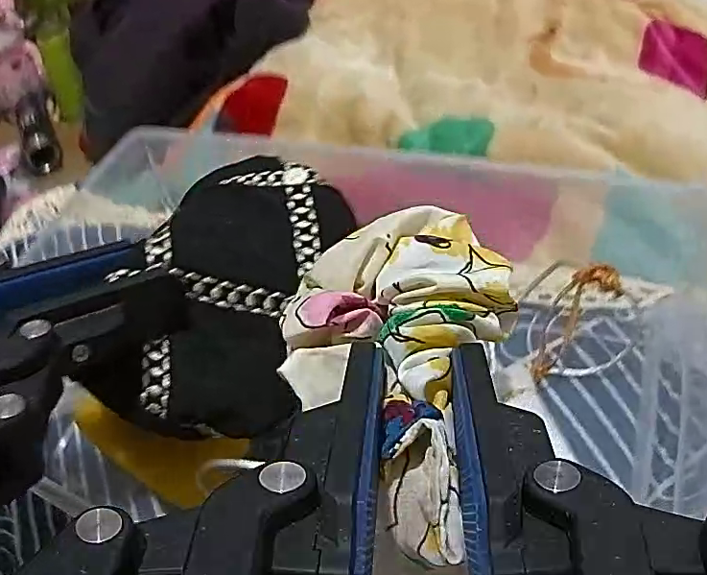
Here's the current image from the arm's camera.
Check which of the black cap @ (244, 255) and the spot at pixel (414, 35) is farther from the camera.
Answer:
the spot at pixel (414, 35)
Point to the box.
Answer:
(695, 208)
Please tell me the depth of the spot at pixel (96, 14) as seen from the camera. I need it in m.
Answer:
0.773 metres
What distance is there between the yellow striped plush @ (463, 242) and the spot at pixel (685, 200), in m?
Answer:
I'd need a view that shows the yellow striped plush, and this one doesn't.
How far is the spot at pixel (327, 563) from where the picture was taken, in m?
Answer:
0.070 metres
